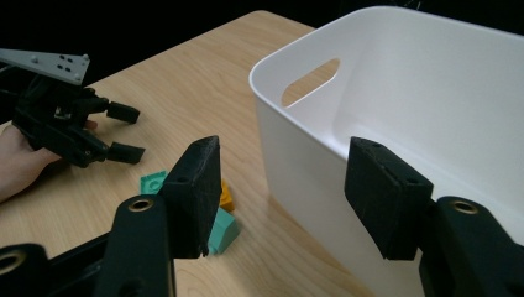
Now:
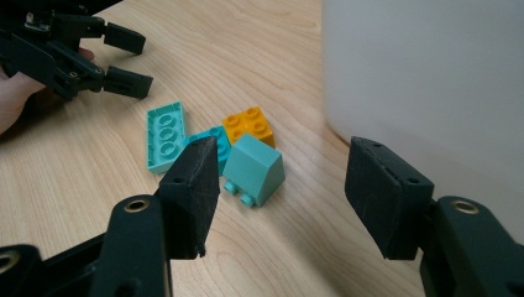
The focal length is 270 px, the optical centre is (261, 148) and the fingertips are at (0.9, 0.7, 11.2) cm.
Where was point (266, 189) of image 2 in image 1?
[225, 241]
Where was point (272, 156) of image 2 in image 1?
[228, 220]
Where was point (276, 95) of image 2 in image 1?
[238, 167]
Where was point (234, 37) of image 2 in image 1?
[210, 114]
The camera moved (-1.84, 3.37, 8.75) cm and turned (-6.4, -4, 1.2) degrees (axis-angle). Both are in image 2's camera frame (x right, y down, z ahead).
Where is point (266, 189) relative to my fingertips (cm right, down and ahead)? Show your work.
In image 1: (225, 241)
Lens distortion: small
With the camera's turn undone = (225, 241) rotated by (6.4, 4, -1.2) degrees = (246, 208)
Parallax in x = 246 - 266 = -20 px
Pixels from centre = 246 - 261 = -15 px
Depth = (focal length * move right - pixels from centre * move ahead) / parallax = (270 * (-1.84) - (-15) * 8.75) / (-20) = (-496.8 - (-131.25)) / (-20) = -365.55 / (-20) = 18.3 cm
Right of the camera = (x - centre x) * depth / focal length = (266 - 261) * 18.3 / 270 = 0.3 cm
Down from the camera = (y - centre y) * depth / focal length = (189 - 148) * 18.3 / 270 = 2.8 cm
Offset = (right, down, depth) - fingertips = (0.3, 2.8, 18.3) - (0.9, 0.7, 11.2) = (-0.6, 2.1, 7.1) cm
Would closing now pinch that exact spot? no
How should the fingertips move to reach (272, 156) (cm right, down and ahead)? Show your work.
In image 1: (228, 220)
Lens distortion: small
With the camera's turn undone = (228, 220) rotated by (6.4, 4, -1.2) degrees = (249, 189)
Parallax in y = 189 - 156 = 33 px
Pixels from centre = 189 - 148 = 41 px
Depth = (focal length * move down - pixels from centre * move ahead) / parallax = (270 * 3.37 - 41 * 8.75) / 33 = (909.9 - 358.75) / 33 = 551.15 / 33 = 16.7 cm
Right of the camera = (x - centre x) * depth / focal length = (272 - 261) * 16.7 / 270 = 0.7 cm
Down from the camera = (y - centre y) * depth / focal length = (156 - 148) * 16.7 / 270 = 0.5 cm
Offset = (right, down, depth) - fingertips = (0.7, 0.5, 16.7) - (0.9, 0.7, 11.2) = (-0.2, -0.2, 5.5) cm
Would closing now pinch that exact spot? no
